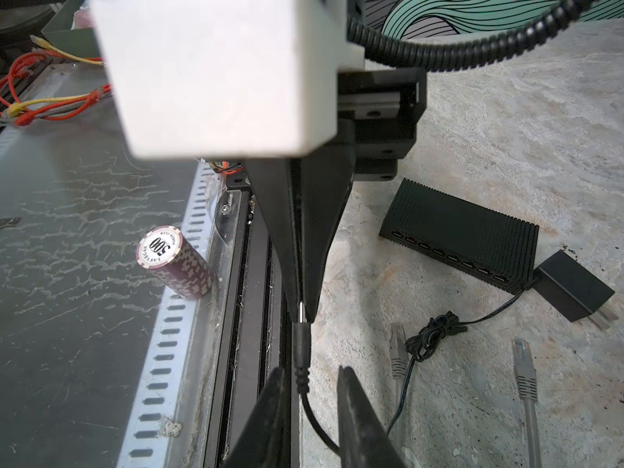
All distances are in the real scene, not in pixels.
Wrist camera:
Checking: how far is point 447,304 from point 512,372? No need to be exact.
Answer:
0.07 metres
is the ribbed black switch at 465,239 nearer to camera compared to point 201,207
Return a boolean.
Answer:
True
Compute the depth of point 276,409 in camera coordinates. No need to be exact.
Answer:
0.07 metres
Is the separation between point 512,372 and the camera under 0.1 metres? Return a boolean.
Answer:
False
which is deeper point 452,208 or point 410,389
Answer:
Point 452,208
How far from the camera would you say point 447,304 is? No need to be exact.
Answer:
0.26 metres
